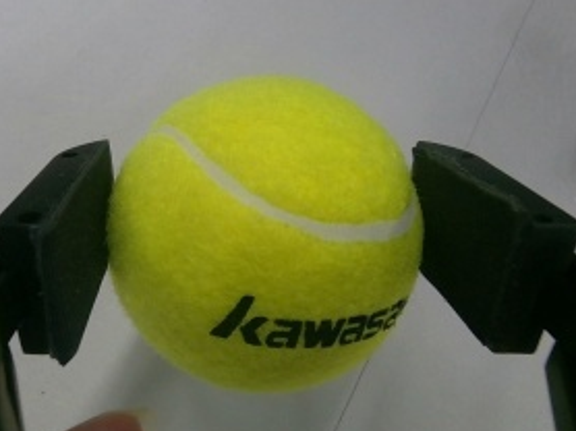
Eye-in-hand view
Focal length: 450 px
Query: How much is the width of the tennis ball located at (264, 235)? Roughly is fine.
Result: 6 centimetres.
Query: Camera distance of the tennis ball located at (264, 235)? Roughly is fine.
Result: 6 centimetres.
